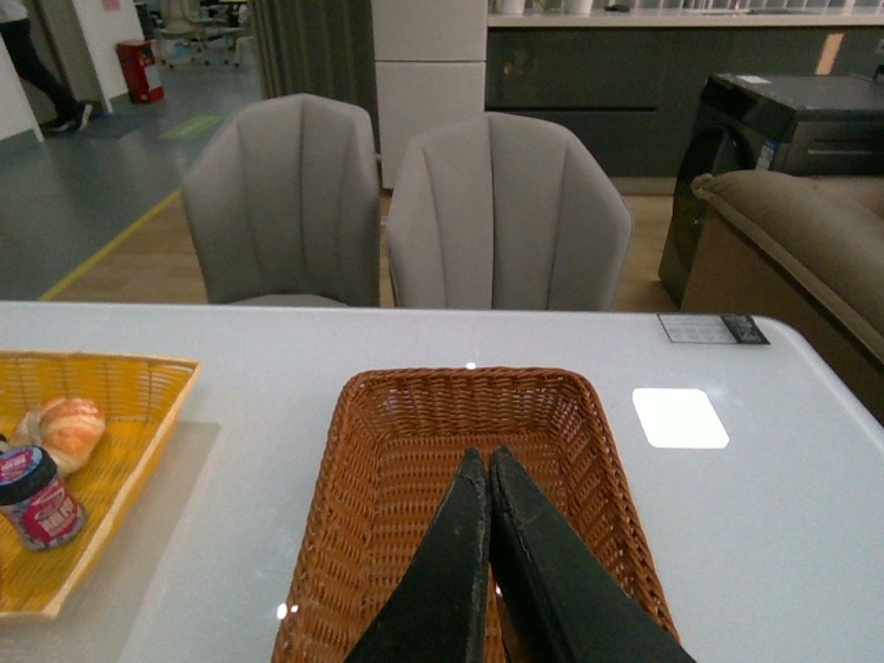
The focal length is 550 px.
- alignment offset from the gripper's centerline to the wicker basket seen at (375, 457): Left by 75 millimeters, down by 296 millimeters.
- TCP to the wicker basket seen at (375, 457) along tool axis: 326 millimeters.
